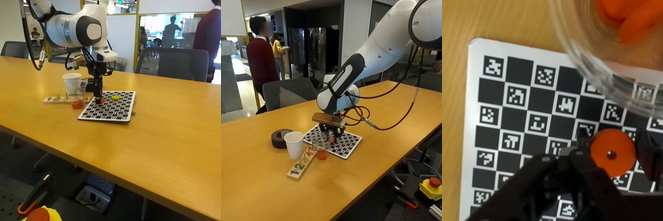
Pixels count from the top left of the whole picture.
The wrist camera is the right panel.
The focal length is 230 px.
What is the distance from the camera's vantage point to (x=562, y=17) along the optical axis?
0.168 m

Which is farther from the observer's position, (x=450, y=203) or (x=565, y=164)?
(x=450, y=203)

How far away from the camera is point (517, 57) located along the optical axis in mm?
173

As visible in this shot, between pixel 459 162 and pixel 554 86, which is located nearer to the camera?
pixel 554 86

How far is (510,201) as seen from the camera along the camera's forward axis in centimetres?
9.0

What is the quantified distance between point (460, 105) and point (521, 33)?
8.0cm

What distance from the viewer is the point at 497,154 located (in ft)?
0.645

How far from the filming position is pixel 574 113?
0.182 meters

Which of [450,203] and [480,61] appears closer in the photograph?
[480,61]

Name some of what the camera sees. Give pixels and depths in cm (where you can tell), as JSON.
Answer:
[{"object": "clear cup", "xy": [659, 114]}, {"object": "orange disc", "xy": [616, 162], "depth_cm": 16.1}]

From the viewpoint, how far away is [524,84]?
0.179 m

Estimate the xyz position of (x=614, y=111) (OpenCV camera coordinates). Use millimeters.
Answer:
(51, 1, 179)

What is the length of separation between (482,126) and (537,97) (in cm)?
5.3

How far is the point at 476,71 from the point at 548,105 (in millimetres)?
60

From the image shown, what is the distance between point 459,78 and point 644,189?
18.6 centimetres

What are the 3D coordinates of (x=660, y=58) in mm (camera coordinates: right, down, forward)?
(83, -40, 167)

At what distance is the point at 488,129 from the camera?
0.627 feet

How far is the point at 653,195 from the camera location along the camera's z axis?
0.303 ft
